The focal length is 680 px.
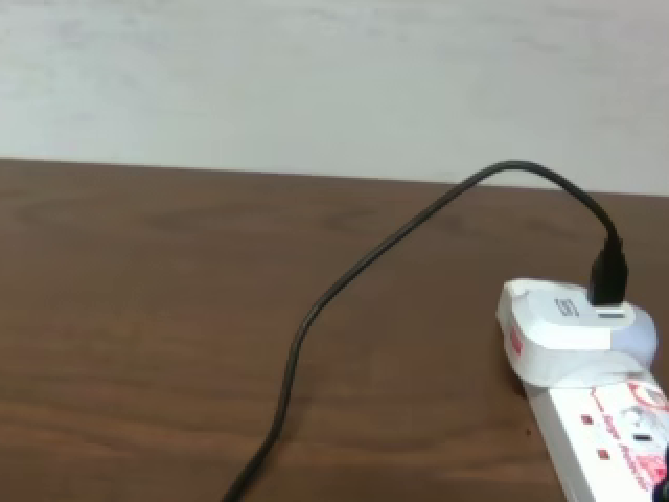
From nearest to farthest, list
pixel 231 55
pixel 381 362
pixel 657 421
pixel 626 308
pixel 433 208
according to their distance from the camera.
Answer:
pixel 657 421 → pixel 626 308 → pixel 381 362 → pixel 433 208 → pixel 231 55

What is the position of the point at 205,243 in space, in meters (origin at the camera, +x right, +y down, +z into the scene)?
(-0.095, -0.005, 0.498)

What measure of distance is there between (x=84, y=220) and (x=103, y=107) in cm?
12.0

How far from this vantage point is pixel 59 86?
575 millimetres

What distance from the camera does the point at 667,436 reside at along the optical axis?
0.31 m

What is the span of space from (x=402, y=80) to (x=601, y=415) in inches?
13.61

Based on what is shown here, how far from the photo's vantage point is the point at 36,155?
606mm

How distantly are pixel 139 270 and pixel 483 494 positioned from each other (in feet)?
0.89

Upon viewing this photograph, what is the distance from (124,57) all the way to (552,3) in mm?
350

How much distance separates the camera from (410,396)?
36.4cm

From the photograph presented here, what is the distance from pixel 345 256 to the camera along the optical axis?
1.623 feet

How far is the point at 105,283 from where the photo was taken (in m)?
0.44

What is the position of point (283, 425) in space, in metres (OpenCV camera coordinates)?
(-0.026, 0.088, 0.338)

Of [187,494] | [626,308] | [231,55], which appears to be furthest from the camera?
[231,55]

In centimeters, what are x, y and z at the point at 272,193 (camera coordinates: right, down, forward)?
(-5.3, -4.9, 58.2)

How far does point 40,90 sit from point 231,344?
32.7 cm

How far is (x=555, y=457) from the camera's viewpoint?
0.32 metres

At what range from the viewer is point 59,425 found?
1.075 ft

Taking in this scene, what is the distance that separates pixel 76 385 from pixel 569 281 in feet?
1.09

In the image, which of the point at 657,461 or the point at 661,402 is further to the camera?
the point at 661,402

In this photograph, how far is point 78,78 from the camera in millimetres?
573

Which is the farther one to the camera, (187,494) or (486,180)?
(486,180)

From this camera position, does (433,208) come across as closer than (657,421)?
No
